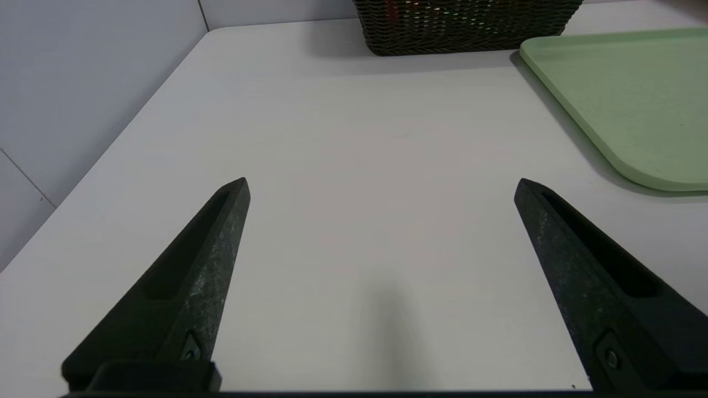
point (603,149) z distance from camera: 275 millimetres
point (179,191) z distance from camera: 288 millimetres
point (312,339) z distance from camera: 192 millimetres
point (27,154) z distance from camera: 272 millimetres
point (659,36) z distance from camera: 415 millimetres
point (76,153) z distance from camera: 316 millimetres
